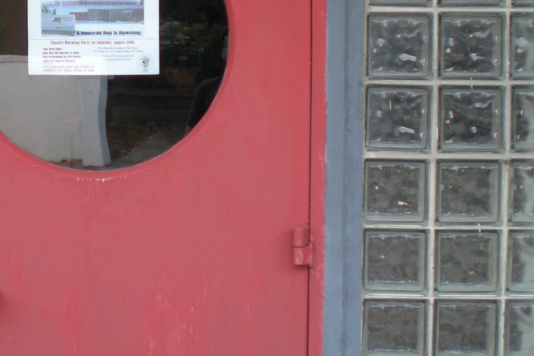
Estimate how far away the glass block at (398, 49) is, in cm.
246.8
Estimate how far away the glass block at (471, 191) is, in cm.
244.4
